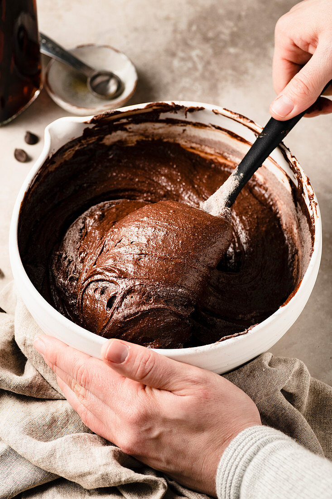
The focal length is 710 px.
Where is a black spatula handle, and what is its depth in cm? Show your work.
Location: (261, 151)
Opposite edges: (225, 204), (329, 81)
Size in pixels = √((329 − 225)² + (204 − 81)²) = 161 px
True size ≈ 11.8 cm
Distance = focal length × true size / size in pixels = 710 × 11.8 / 161 = 52.0 cm
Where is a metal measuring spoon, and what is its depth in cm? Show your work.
Location: (93, 75)
Opposite edges: (39, 39), (120, 94)
Size in pixels = √((120 − 39)² + (94 − 39)²) = 98 px
True size ≈ 9.6 cm
Distance = focal length × true size / size in pixels = 710 × 9.6 / 98 = 69.6 cm
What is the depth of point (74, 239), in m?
0.554
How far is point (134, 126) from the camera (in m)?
0.582
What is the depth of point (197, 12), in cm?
76.9
